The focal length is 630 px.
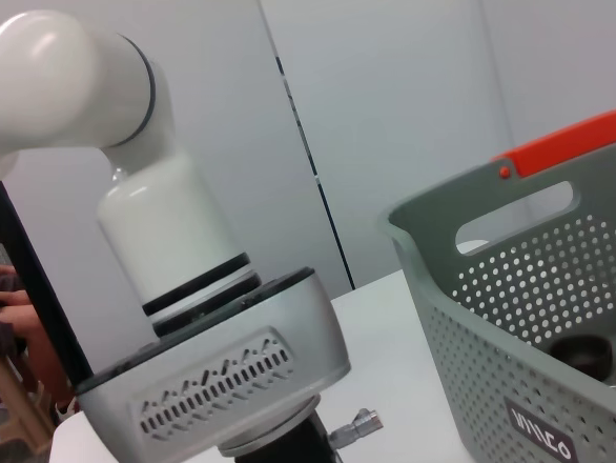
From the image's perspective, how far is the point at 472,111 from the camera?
2.848 ft

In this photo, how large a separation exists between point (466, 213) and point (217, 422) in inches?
11.20

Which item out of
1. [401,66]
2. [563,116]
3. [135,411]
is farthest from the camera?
[401,66]

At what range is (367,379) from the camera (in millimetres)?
618

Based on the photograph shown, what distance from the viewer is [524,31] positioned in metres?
0.746

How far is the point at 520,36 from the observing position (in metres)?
0.754

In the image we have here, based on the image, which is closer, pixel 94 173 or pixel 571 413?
pixel 571 413

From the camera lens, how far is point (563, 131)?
506mm

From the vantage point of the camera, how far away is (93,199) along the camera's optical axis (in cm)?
82.3

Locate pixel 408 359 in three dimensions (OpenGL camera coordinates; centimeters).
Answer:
(9.9, -12.5, -62.6)

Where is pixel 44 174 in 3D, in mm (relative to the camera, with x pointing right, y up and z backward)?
(-328, 72, -805)

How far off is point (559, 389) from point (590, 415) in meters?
0.017

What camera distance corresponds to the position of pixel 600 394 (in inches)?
10.17

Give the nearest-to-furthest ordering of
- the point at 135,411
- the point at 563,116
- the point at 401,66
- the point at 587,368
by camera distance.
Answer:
the point at 135,411 → the point at 587,368 → the point at 563,116 → the point at 401,66

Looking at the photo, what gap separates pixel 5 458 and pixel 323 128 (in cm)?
186.0

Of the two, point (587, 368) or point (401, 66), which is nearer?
point (587, 368)

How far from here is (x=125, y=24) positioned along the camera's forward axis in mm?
792

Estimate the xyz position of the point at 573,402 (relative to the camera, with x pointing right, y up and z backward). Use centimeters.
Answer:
(11.7, -7.5, -28.1)

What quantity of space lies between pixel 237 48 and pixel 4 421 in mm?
1816

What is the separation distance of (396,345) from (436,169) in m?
0.324

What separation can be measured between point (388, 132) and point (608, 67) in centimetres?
30.5

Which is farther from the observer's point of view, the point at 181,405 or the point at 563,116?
the point at 563,116

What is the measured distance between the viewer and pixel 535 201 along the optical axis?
2.831 ft
